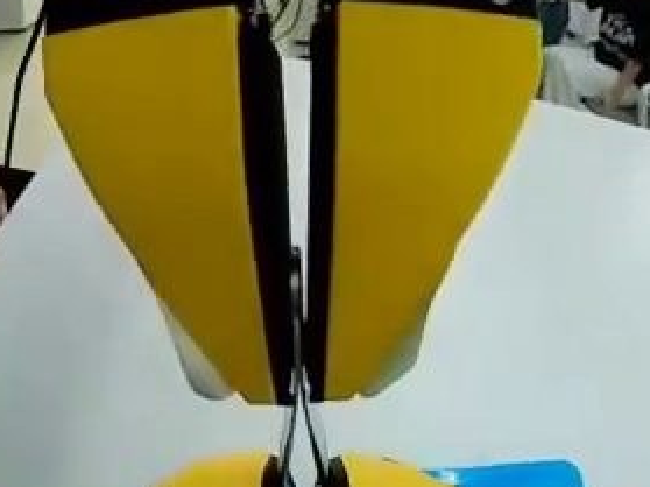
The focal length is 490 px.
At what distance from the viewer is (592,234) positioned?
17.14 inches

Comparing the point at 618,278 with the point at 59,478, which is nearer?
the point at 59,478

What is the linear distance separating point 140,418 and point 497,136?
0.834 ft

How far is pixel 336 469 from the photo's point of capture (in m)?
0.100

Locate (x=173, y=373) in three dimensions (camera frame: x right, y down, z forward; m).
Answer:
(-0.087, 0.076, 0.270)

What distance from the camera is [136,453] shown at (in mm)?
229

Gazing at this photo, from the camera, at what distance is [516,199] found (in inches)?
18.03

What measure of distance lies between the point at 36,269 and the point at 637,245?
1.776 feet

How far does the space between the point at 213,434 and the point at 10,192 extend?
0.726 metres

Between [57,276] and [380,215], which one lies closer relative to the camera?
[380,215]

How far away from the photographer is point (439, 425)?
27.0cm

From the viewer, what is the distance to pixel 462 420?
0.273 m

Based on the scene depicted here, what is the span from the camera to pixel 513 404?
11.23 inches

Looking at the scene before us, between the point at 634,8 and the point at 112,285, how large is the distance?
2151mm

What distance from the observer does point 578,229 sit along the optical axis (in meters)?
0.438

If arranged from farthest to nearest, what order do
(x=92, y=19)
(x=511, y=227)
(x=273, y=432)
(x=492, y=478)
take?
(x=511, y=227) → (x=273, y=432) → (x=492, y=478) → (x=92, y=19)

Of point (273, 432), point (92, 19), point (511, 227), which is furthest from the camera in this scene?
point (511, 227)

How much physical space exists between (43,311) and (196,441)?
138mm

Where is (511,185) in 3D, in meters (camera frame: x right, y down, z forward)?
(0.190, -0.059, 0.476)

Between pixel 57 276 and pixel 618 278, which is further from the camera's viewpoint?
pixel 618 278

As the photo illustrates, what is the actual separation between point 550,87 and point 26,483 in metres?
2.188

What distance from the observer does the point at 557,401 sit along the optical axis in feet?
0.948

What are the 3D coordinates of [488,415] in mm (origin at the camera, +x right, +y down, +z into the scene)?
(100, 105, 277)
